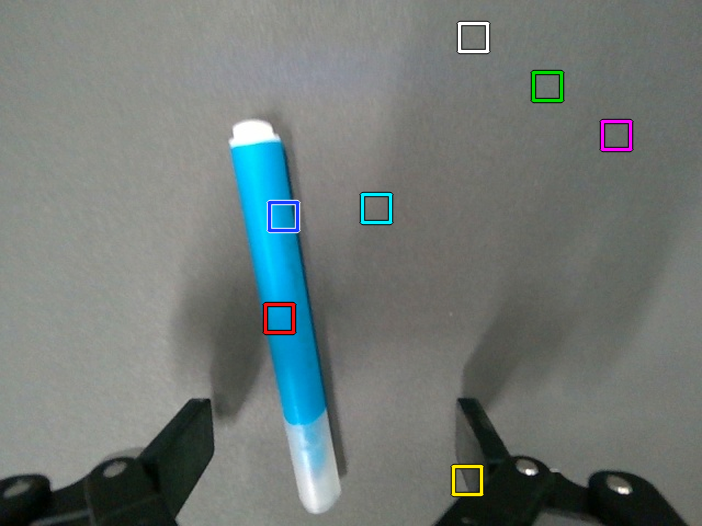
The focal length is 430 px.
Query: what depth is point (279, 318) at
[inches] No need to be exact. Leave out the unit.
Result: 5
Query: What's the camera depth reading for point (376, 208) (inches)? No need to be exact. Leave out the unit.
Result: 5
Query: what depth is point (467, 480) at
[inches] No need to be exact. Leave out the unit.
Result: 5
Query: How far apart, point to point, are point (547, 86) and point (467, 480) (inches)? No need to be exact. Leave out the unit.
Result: 5
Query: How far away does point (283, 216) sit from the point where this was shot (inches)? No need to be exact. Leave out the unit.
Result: 5
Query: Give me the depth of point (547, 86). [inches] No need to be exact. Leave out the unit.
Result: 5
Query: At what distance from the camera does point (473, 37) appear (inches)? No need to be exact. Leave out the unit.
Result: 5
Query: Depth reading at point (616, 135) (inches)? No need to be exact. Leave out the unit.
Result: 5
